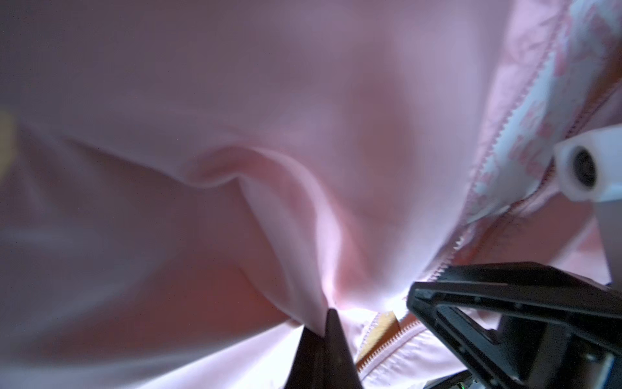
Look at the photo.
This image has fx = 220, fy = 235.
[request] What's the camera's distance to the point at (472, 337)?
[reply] About 116 millimeters.
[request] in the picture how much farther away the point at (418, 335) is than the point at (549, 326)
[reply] About 62 millimeters.
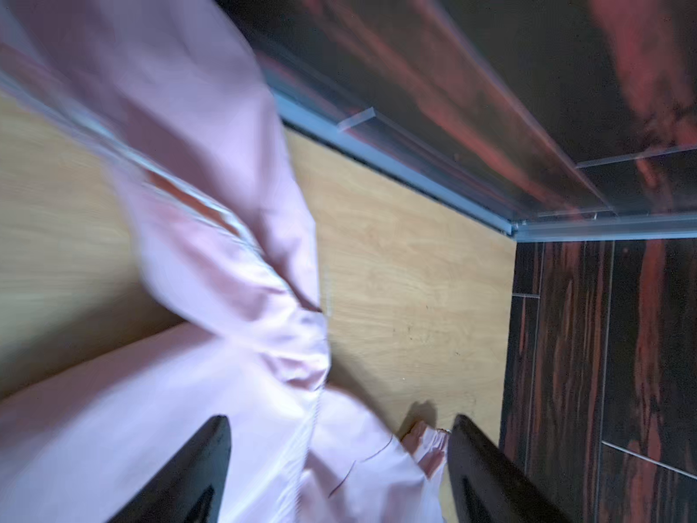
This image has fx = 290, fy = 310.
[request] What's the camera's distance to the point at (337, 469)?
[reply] About 291 millimeters.
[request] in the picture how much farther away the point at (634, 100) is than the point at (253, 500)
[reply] About 33 millimeters.
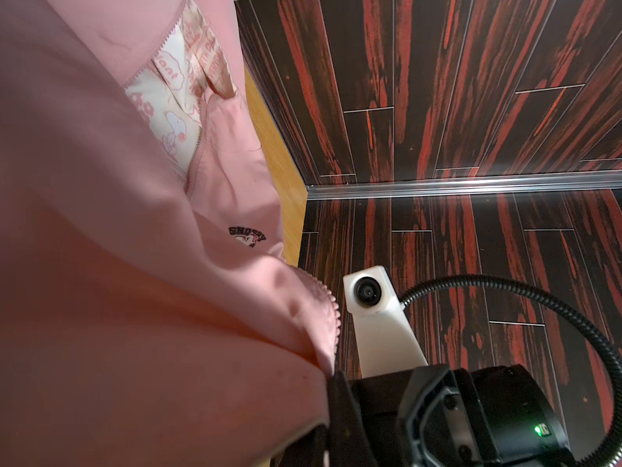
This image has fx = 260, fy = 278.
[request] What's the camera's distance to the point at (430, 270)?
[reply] About 681 millimeters.
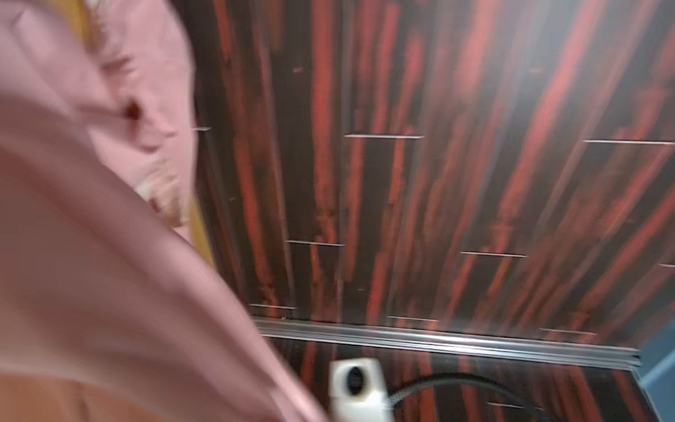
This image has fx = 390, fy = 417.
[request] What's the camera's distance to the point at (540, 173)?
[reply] About 640 millimeters.
